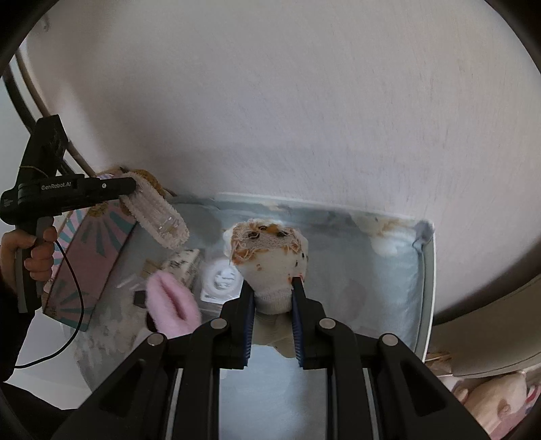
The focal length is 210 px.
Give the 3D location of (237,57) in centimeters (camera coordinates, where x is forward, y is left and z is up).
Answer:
(10.3, 2.3, 11.6)

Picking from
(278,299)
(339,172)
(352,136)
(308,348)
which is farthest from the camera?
(339,172)

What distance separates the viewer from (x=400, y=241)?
0.607ft

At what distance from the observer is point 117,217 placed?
0.30 m

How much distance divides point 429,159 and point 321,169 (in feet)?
0.30

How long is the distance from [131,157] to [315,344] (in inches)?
13.78

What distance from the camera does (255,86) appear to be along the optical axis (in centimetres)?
12.1

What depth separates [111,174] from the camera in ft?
0.96

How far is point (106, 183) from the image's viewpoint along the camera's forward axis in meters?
0.14

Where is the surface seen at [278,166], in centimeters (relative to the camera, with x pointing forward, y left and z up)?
(18.5, -0.6, 5.8)

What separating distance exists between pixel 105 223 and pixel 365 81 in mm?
402

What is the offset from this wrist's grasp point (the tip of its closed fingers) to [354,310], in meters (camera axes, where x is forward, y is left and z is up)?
(0.042, -0.076, -0.038)

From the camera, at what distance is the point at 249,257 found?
107 mm

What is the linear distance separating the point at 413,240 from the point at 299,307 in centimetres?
16.1

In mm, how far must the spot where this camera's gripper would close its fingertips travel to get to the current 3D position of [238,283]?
63

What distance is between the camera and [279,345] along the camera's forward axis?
10.6 centimetres

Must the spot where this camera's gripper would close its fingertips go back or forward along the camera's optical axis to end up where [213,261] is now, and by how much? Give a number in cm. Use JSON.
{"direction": "forward", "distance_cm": 7.4}

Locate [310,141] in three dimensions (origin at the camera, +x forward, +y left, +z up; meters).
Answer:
(0.149, -0.030, 0.068)

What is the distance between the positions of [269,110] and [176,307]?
18.3 cm

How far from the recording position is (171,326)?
0.15 meters

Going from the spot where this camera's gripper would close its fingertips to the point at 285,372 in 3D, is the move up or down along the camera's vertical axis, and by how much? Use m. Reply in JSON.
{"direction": "down", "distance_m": 0.091}

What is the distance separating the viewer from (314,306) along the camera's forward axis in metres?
0.09

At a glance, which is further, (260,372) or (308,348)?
(260,372)

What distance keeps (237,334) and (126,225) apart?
1.163 ft

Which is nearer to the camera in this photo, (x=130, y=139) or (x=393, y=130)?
(x=393, y=130)

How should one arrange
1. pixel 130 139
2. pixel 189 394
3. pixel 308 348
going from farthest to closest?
pixel 130 139, pixel 308 348, pixel 189 394

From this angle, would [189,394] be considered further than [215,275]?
No
